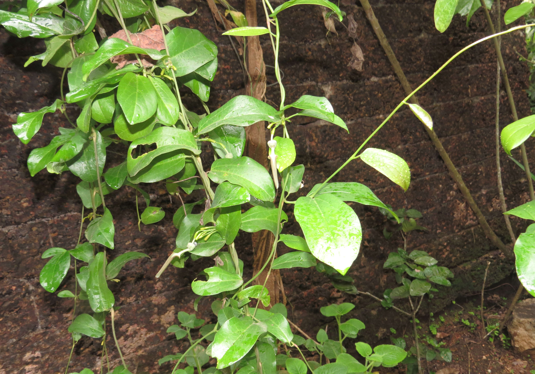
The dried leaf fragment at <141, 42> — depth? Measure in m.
0.568

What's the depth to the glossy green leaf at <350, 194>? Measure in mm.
453

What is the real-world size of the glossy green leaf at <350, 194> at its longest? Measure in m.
0.096

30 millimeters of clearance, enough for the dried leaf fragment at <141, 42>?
No

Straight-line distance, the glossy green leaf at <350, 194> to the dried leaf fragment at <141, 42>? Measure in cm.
35.7

